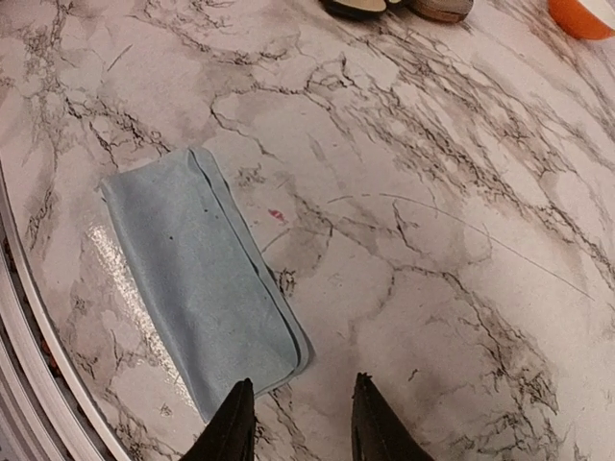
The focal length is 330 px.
**How far are the pincers' tips from the pale blue soft cleaning cloth seen at (225, 322)? Give it in inches. Roughly is fine.**
Something like 3 in.

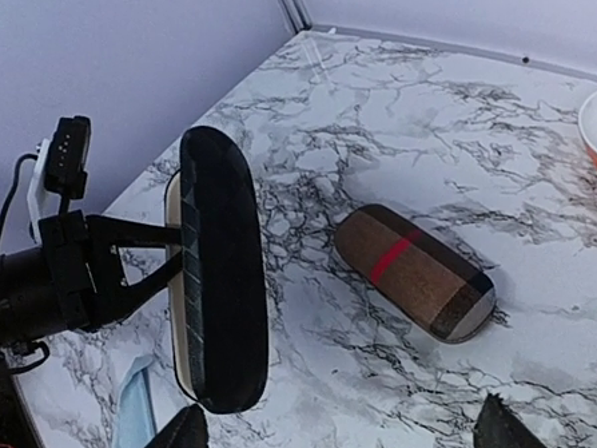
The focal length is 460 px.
**How far are the pincers' tips from the brown case seen at (441, 290)? Give it in inches. Roughly is fine.**
Something like 10 in.

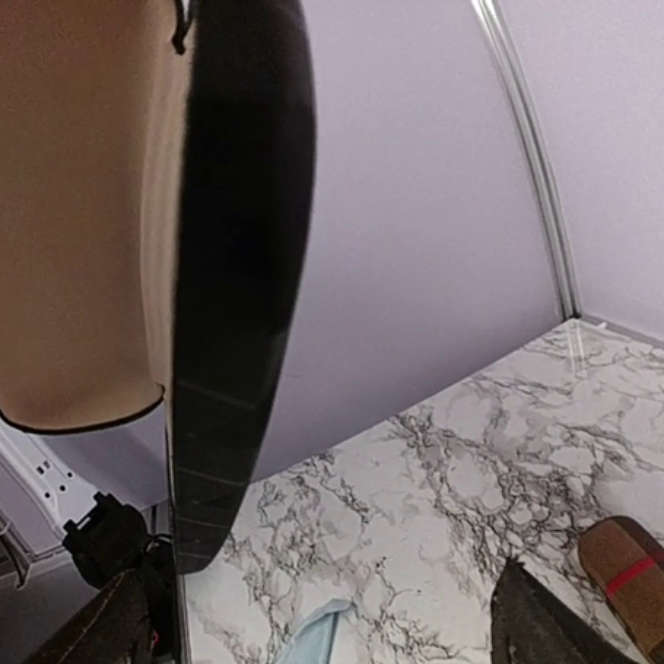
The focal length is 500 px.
**How far are the pincers' tips from the brown case seen at (658, 604)? Give it in inches. Roughly is fine.**
Something like 13 in.

